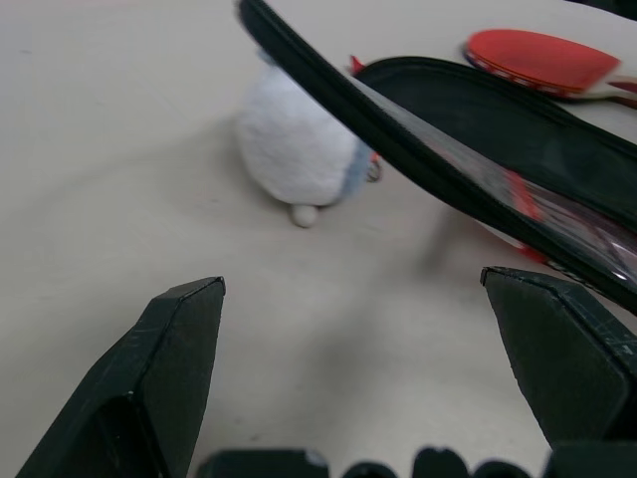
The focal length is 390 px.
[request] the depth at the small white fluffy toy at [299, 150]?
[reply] Around 7.2 inches
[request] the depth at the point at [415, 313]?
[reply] Around 7.3 inches
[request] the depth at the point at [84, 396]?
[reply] Around 2.3 inches
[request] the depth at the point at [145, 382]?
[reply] Around 2.4 inches
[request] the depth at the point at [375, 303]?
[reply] Around 7.3 inches
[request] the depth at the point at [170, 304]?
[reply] Around 3.0 inches
